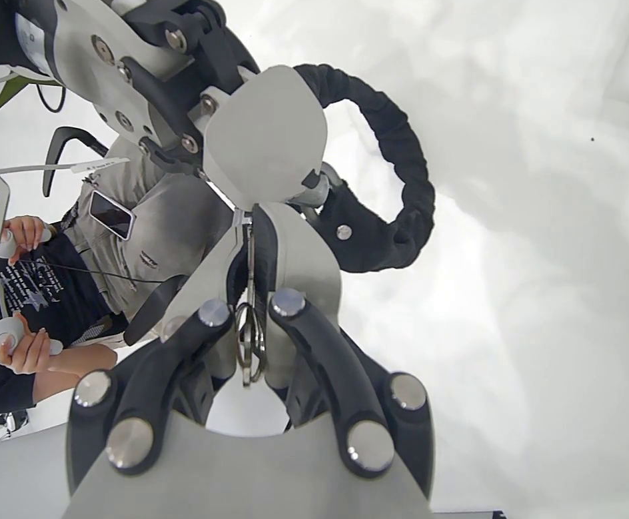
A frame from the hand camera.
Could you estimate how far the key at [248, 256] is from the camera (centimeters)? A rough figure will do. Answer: Its depth is about 11cm.
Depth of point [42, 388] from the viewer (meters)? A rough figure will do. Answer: About 0.61m from the camera.
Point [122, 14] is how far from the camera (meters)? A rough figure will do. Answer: Roughly 0.10m.
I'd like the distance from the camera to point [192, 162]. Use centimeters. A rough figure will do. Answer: Somewhere near 14cm.
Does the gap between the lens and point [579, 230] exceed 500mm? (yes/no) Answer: no
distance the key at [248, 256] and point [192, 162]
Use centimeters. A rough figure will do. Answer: It comes to 7cm.
